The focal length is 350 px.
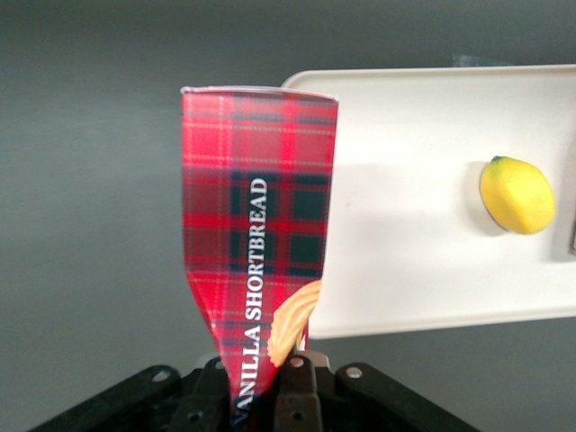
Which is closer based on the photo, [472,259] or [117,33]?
[117,33]

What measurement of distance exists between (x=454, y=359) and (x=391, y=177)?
0.22 metres

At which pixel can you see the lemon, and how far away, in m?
(516, 193), 0.327 m

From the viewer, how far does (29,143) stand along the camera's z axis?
1.067 feet

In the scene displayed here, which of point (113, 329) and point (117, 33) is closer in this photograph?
point (117, 33)

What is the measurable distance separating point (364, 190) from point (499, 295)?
197mm

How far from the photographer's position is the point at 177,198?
34.4 cm

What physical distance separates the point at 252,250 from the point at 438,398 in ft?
1.32

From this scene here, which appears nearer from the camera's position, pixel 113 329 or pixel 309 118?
pixel 309 118

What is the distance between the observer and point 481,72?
0.35m

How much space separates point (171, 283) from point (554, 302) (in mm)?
424

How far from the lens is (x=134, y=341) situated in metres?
0.36

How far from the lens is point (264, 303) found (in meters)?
0.10

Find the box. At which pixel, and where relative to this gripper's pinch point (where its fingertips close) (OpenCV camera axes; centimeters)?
(256,225), offset (0.3, -5.1, -7.2)

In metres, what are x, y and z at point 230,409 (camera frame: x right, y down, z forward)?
(-0.017, 0.053, 0.097)

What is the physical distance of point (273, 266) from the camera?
0.308 feet

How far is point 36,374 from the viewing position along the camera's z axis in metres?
0.35

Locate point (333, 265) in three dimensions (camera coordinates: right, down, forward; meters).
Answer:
(0.045, 0.046, 0.364)

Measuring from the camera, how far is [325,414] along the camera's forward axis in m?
0.10
